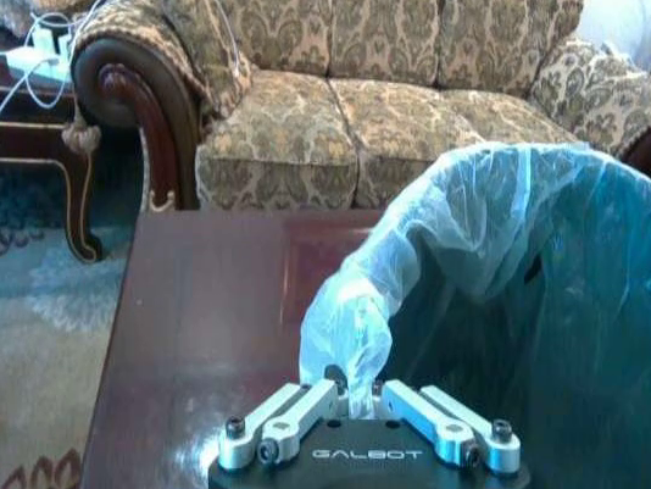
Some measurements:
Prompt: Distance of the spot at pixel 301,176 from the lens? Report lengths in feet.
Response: The distance between the lens and the spot at pixel 301,176 is 4.2 ft.

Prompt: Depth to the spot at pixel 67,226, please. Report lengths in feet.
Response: The range from the camera to the spot at pixel 67,226 is 4.4 ft.

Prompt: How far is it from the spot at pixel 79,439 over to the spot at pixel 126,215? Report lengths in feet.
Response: Measured in 3D, the distance from the spot at pixel 79,439 to the spot at pixel 126,215 is 2.1 ft.

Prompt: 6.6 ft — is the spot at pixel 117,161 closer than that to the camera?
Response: yes

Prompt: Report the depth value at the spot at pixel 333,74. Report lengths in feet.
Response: The spot at pixel 333,74 appears at a camera distance of 5.7 ft.

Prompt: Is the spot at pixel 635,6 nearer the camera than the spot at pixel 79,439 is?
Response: no

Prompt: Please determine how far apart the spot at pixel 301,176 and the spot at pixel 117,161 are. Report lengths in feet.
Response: The spot at pixel 301,176 and the spot at pixel 117,161 sit about 2.0 ft from each other.

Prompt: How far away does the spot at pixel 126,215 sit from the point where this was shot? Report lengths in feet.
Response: The spot at pixel 126,215 appears at a camera distance of 4.8 ft.

